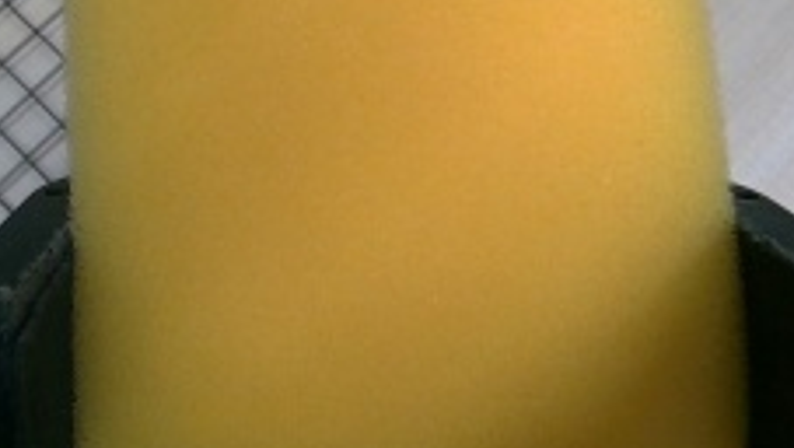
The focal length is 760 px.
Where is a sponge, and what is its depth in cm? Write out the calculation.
Position in the image: (393, 180)
Edges: (76, 204), (727, 189)
Apparent size = √((727 - 76)² + (204 - 189)²) = 651 px
Actual size ≈ 6.9 cm
Depth = focal length · actual size / apparent size = 760 · 6.9 / 651 = 8.1 cm
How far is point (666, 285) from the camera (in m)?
0.08
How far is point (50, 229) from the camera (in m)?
0.08
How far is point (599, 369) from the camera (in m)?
0.08
